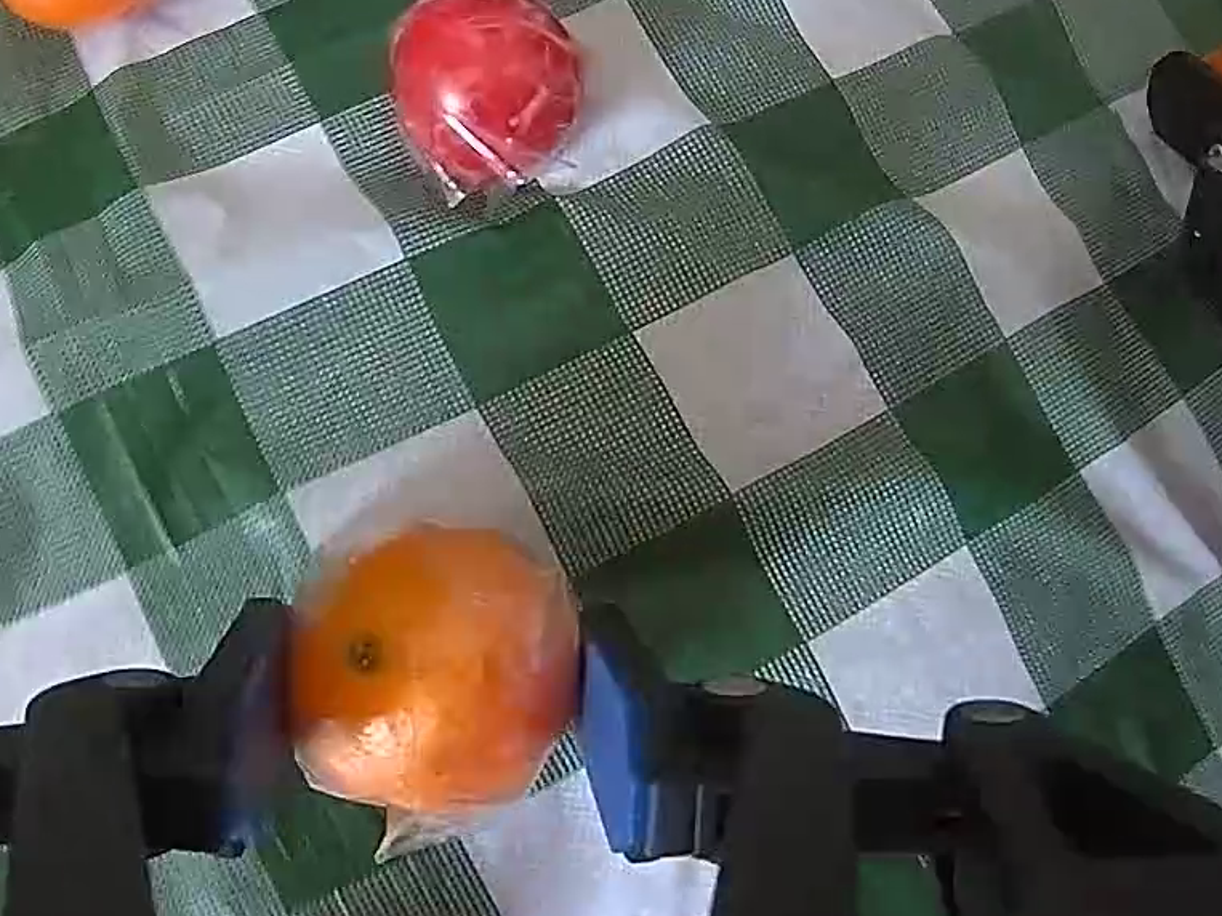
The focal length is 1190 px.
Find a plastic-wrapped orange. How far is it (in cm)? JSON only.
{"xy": [433, 668], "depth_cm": 12.7}
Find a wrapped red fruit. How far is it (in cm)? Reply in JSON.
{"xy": [486, 90], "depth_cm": 18.2}
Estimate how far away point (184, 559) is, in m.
0.17
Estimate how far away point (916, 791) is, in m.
0.09
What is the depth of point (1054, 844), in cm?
7.1
